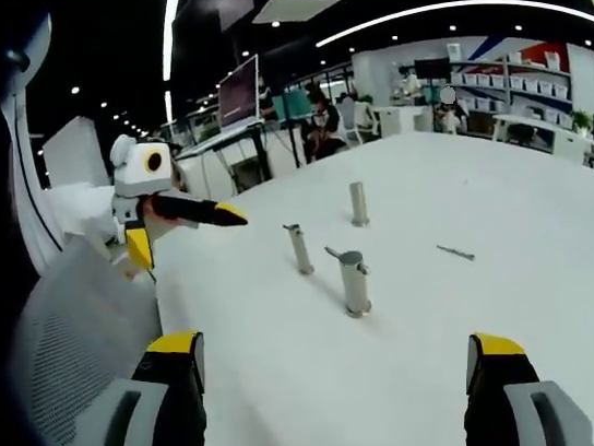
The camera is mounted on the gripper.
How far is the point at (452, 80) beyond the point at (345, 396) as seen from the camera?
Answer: The distance from the camera to the point at (452, 80) minus the distance to the point at (345, 396) comes out to 3.44 m.
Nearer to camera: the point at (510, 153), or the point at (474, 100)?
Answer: The point at (510, 153) and the point at (474, 100) differ in depth, and the closer of them is the point at (510, 153).
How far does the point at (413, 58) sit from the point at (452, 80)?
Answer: From the point at (452, 80) to the point at (413, 58) it is 1.09 m.
